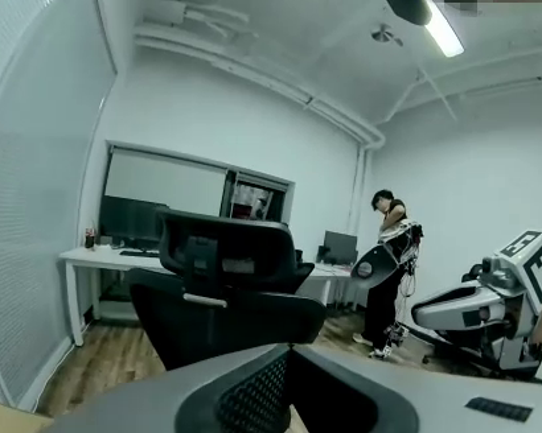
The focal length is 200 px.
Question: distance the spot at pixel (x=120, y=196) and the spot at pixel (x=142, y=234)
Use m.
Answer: 0.60 meters

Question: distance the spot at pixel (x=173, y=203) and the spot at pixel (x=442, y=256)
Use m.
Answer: 3.25 meters

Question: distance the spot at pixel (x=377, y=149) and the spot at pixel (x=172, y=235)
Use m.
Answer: 3.64 meters

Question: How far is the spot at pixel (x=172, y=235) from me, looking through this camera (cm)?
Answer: 44 centimeters

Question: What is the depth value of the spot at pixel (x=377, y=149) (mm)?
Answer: 3180 millimeters

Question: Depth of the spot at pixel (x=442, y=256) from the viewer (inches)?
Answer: 76 inches

